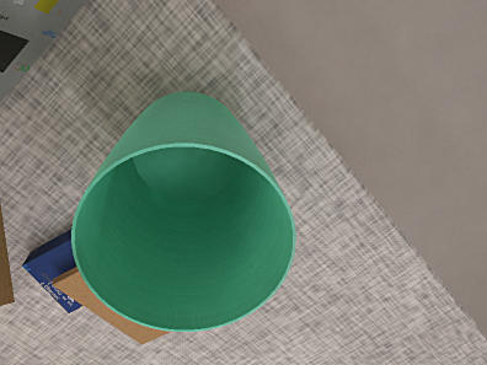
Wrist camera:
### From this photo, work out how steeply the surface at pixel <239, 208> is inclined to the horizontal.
approx. 85 degrees

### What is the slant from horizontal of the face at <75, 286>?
approx. 16 degrees

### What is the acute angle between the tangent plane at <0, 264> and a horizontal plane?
approx. 90 degrees

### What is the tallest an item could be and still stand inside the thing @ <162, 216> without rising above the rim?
approx. 10.7 cm

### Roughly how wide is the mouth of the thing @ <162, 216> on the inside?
approx. 8.0 cm

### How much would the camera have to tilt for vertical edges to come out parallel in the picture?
approx. 65 degrees

